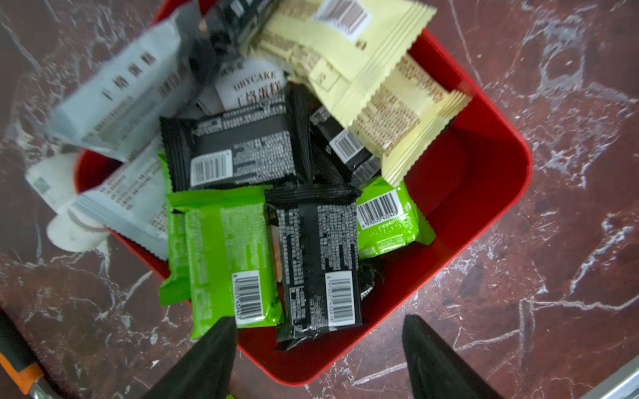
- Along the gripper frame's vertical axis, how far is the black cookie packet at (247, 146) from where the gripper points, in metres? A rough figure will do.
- Up: 0.06 metres.
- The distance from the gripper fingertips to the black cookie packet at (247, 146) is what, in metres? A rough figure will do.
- Approximately 0.09 metres.
